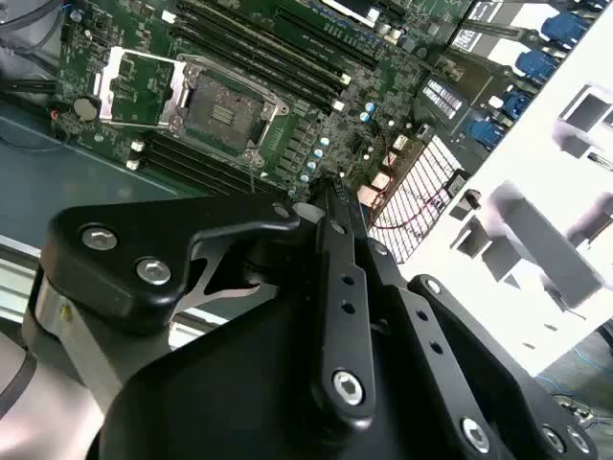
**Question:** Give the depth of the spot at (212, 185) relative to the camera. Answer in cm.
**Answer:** It's roughly 38 cm from the lens.

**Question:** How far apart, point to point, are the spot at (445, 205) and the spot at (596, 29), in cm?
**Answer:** Around 11 cm.

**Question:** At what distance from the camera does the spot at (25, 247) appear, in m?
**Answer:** Looks like 0.24 m.

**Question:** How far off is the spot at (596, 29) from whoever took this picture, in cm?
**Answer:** About 17 cm from the camera.

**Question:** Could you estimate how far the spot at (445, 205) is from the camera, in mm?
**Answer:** I'd estimate 227 mm.

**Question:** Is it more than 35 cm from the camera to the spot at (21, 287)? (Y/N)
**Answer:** N

